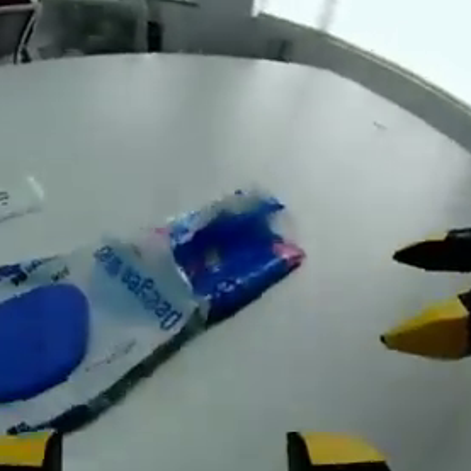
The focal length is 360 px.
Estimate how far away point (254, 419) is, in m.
0.209
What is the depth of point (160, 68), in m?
0.720
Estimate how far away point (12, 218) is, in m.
0.306
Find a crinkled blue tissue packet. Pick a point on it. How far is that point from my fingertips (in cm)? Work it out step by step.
Where the fingertips would meet: at (185, 404), depth ≈ 12.4 cm
Crinkled blue tissue packet: at (238, 247), depth ≈ 29.7 cm
Forward = object depth - fingertip depth = 29.7 - 12.4 = 17.3 cm
Right of the fingertips ≈ 4.1 cm
Down from the fingertips ≈ -6.5 cm
Total distance = √(forward² + right² + down²) = √(17.3² + 4.1² + (-6.5)²) = 18.9 cm
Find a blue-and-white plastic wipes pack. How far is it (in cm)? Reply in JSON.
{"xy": [12, 351], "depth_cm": 20.2}
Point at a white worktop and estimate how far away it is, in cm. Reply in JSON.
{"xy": [172, 138], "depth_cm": 45.9}
